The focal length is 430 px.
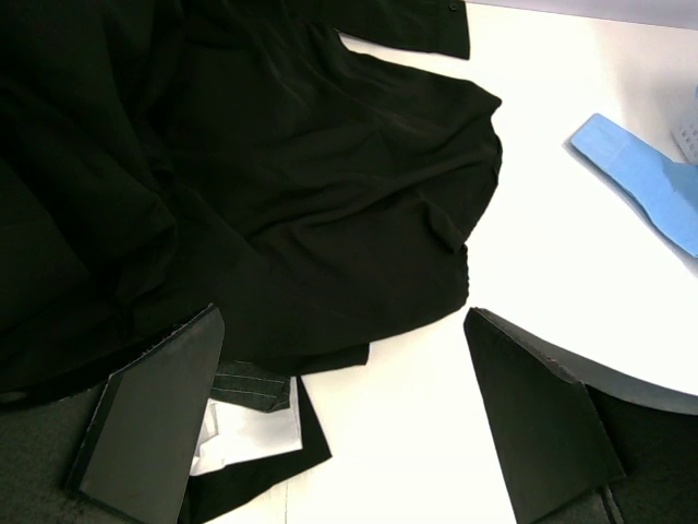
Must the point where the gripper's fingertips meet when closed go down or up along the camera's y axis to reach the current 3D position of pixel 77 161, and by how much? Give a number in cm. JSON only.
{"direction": "up", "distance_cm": 6.1}

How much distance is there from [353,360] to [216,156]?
0.657ft

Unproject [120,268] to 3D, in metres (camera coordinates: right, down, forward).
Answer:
(-0.151, 0.001, 0.276)

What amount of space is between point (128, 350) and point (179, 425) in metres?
0.025

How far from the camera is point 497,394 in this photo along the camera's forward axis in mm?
122

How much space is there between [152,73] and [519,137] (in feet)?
1.342

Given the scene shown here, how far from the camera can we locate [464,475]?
333mm

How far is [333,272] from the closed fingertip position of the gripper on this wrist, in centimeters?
21.5

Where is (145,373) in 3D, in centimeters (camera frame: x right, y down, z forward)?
(-4.6, 2.4, 9.4)

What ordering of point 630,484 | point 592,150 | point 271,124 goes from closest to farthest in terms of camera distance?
point 630,484 → point 271,124 → point 592,150

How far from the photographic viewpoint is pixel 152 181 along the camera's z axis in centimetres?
21.6

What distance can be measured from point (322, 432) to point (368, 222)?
185 millimetres

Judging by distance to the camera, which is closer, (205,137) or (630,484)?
(630,484)

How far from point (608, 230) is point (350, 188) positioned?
295 mm

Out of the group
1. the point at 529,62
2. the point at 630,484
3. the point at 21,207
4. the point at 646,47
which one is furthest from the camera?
the point at 646,47

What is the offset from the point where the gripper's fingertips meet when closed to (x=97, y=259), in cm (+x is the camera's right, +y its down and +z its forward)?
(-13.2, -2.3, 7.4)

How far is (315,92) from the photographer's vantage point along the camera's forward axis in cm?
43.9

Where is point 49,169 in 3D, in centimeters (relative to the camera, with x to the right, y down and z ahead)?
(-11.6, -3.7, 16.2)

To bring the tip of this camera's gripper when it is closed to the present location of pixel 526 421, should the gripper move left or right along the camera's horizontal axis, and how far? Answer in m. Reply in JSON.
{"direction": "right", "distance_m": 0.045}

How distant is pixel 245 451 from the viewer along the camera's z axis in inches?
12.04

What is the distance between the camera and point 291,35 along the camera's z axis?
47.8 cm

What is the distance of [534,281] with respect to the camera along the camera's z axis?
16.56 inches

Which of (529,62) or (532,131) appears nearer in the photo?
(532,131)

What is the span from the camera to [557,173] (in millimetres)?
489

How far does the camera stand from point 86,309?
0.290 m

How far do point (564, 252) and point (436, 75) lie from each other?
0.250 meters

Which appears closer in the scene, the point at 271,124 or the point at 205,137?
the point at 205,137
